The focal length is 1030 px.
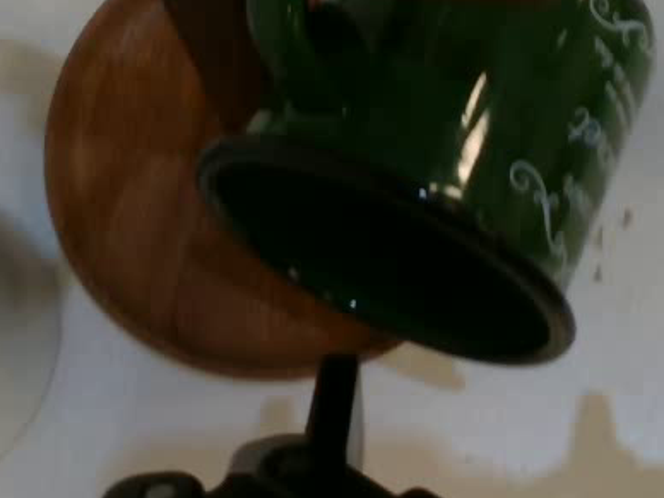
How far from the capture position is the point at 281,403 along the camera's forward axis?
0.32 metres

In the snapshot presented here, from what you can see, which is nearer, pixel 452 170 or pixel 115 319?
pixel 452 170

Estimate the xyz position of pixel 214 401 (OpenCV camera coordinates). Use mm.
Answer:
(-36, 47, 324)

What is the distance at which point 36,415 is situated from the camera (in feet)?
1.08

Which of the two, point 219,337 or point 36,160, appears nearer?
point 219,337

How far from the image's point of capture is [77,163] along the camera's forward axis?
1.086 feet

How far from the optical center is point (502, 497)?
12.16 inches

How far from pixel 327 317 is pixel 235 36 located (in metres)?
0.11

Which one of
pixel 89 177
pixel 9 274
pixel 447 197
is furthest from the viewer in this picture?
pixel 89 177

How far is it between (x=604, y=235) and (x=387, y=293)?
9.3cm

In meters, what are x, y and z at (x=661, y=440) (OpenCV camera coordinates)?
(0.099, 0.057, 0.308)

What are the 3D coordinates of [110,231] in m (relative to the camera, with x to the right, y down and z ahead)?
(-0.068, -0.005, 0.326)

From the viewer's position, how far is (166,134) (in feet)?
1.09

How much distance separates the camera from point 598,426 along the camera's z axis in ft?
1.02

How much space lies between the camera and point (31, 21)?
1.189 feet

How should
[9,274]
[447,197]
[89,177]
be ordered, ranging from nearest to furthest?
1. [447,197]
2. [9,274]
3. [89,177]

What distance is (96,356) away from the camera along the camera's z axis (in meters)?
0.33

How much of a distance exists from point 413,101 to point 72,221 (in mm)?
159

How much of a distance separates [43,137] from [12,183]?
0.02 metres

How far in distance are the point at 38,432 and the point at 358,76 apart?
17.9 cm

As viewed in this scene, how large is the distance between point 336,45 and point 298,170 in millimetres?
27

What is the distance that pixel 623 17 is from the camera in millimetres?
221
